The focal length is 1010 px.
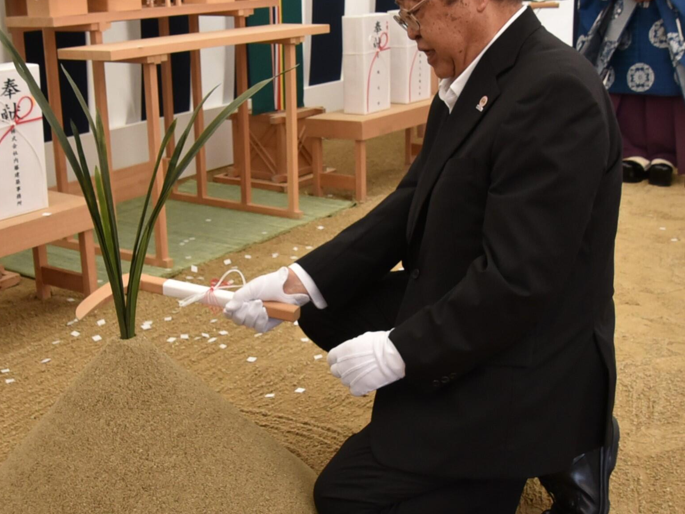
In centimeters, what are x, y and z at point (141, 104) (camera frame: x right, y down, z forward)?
(-85, -64, 423)

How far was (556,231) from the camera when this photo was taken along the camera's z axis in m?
1.53

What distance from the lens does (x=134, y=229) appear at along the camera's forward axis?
144 inches

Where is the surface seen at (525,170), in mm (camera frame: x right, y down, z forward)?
(273, -129, 1543)

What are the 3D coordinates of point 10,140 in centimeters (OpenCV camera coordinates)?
(-88, -31, 264)

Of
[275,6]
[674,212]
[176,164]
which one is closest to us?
[176,164]

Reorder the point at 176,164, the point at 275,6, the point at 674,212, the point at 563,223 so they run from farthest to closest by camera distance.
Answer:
1. the point at 275,6
2. the point at 674,212
3. the point at 176,164
4. the point at 563,223

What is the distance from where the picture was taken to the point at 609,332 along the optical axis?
1.71 metres

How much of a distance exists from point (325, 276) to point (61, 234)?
3.92 ft

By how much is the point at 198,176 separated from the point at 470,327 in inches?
105

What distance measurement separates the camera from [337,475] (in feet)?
5.56

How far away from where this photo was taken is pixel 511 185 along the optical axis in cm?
155

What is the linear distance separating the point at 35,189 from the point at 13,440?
893 mm

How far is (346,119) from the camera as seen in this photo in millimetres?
3974

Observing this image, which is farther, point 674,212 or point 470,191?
point 674,212

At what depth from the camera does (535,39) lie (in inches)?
64.9

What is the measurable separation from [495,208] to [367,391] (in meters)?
0.35

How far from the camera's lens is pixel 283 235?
3.62m

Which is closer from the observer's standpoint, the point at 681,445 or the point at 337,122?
the point at 681,445

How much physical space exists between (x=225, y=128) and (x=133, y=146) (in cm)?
57

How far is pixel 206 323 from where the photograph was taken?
279 centimetres

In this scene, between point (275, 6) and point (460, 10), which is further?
point (275, 6)

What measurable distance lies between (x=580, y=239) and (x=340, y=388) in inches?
36.6
